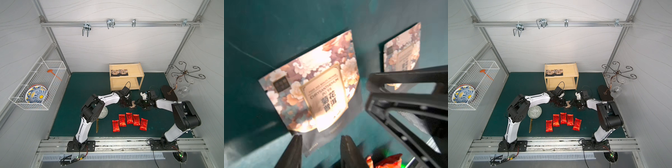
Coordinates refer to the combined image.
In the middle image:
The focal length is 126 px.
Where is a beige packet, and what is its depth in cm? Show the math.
Pixel: (313, 89)
Edge pixels: (281, 118), (358, 72)
Size in the image = √((358 − 281)² + (118 − 72)²) = 90 px
Physical size ≈ 8.0 cm
Depth = focal length × physical size ÷ size in the image = 126 × 8.0 ÷ 90 = 11.2 cm
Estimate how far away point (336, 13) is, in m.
0.097
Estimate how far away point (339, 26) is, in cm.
10.2
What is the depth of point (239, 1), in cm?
6.6
